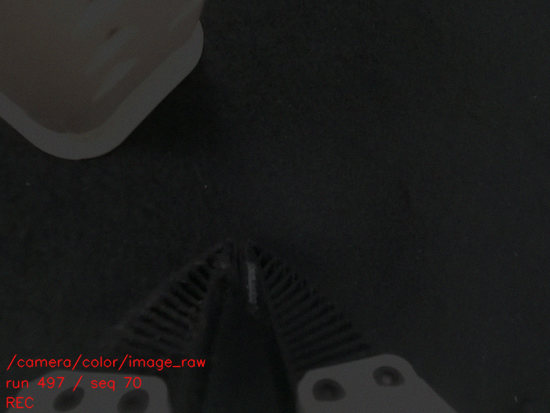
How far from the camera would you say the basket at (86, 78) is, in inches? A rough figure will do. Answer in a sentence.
The photo places the basket at (86, 78) at a depth of 3 inches.
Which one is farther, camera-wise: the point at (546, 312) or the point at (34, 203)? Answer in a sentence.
Depth comparison of the point at (546, 312) and the point at (34, 203): the farther is the point at (546, 312).
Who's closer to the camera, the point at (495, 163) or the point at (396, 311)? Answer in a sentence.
The point at (495, 163) and the point at (396, 311) differ in depth, and the closer of them is the point at (396, 311).
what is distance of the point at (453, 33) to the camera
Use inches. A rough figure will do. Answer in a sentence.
The photo places the point at (453, 33) at a depth of 7 inches.
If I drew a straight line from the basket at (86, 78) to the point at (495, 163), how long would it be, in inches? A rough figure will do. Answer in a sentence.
distance from the basket at (86, 78) to the point at (495, 163) is roughly 7 inches
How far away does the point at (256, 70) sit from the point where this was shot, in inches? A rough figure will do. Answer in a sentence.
The photo places the point at (256, 70) at a depth of 6 inches.
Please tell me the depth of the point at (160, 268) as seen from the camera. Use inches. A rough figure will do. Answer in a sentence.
The z-distance from the camera to the point at (160, 268) is 5 inches.
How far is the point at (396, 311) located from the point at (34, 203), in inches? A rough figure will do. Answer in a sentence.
The real-world distance between the point at (396, 311) and the point at (34, 203) is approximately 6 inches.
